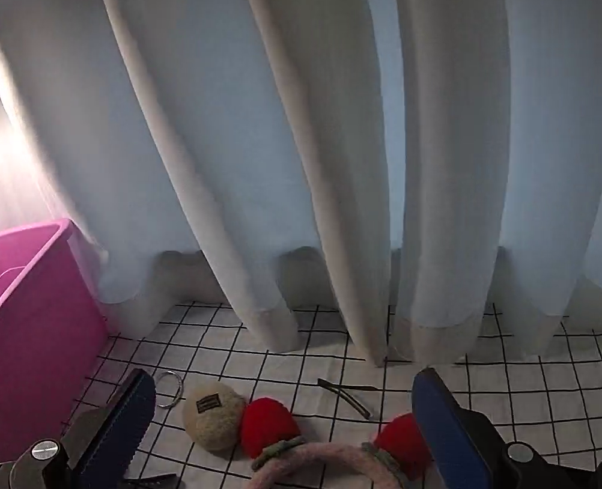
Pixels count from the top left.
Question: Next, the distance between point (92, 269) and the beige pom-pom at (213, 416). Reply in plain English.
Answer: I'd say 24.6 centimetres.

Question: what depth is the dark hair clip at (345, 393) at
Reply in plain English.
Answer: It's about 36.4 centimetres away.

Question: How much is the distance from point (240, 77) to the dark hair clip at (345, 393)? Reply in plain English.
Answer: They're about 33.0 centimetres apart.

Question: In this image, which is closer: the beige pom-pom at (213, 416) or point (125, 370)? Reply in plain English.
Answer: Going with the beige pom-pom at (213, 416).

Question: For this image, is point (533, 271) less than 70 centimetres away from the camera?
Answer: Yes.

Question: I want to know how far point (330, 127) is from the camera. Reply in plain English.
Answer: Estimated at 24.9 centimetres.

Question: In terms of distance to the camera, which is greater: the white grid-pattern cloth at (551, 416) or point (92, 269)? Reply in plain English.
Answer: Point (92, 269), I'd say.

